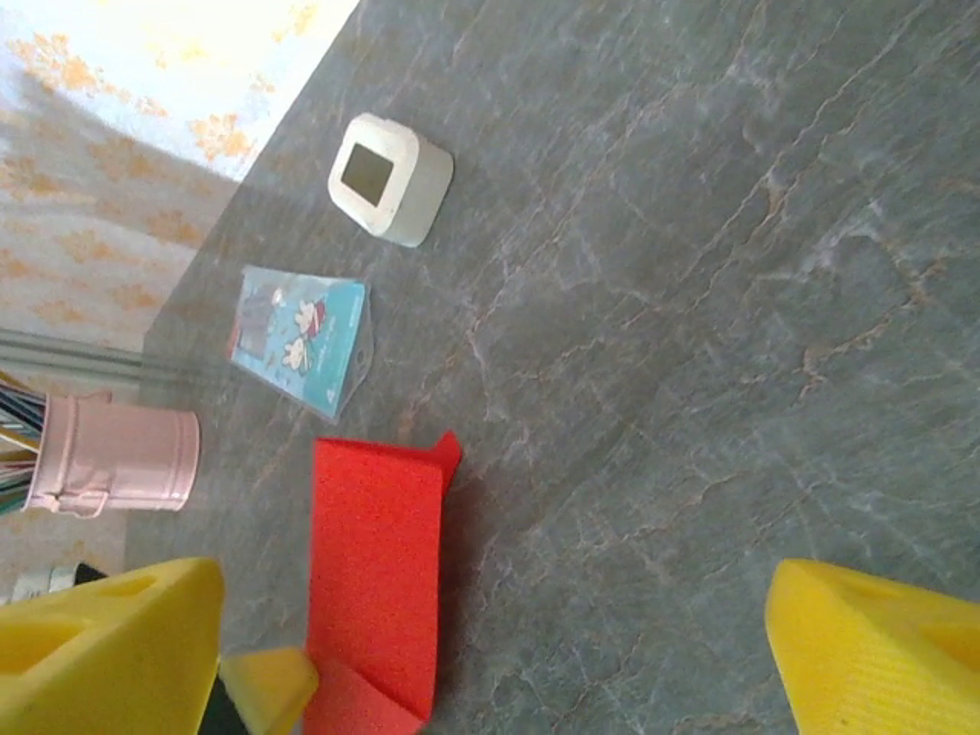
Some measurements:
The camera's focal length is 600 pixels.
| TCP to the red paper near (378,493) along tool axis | 0.137 m |
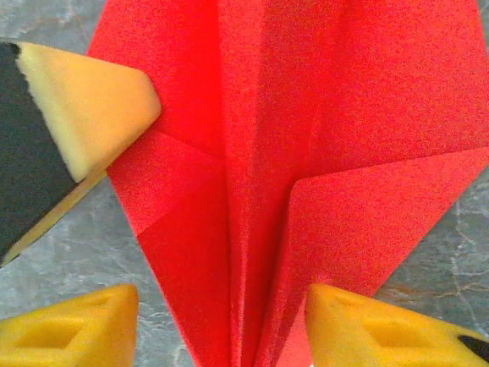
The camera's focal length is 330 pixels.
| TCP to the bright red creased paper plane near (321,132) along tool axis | 0.029 m |
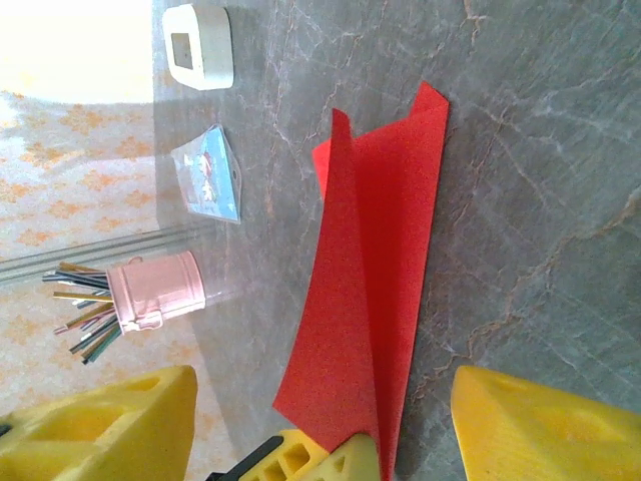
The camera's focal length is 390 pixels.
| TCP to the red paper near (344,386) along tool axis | 0.041 m |
